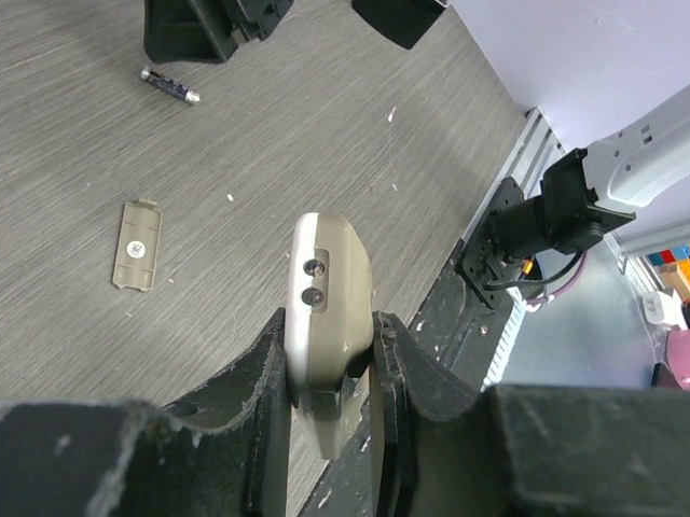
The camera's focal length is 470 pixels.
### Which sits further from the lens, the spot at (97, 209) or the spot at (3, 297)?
the spot at (97, 209)

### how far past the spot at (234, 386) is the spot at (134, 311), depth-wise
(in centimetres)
20.1 centimetres

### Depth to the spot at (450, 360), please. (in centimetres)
45.3 centimetres

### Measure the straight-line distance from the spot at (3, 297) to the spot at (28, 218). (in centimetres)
4.7 centimetres

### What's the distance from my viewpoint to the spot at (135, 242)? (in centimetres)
29.6 centimetres

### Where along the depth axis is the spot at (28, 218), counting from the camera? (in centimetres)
26.4 centimetres

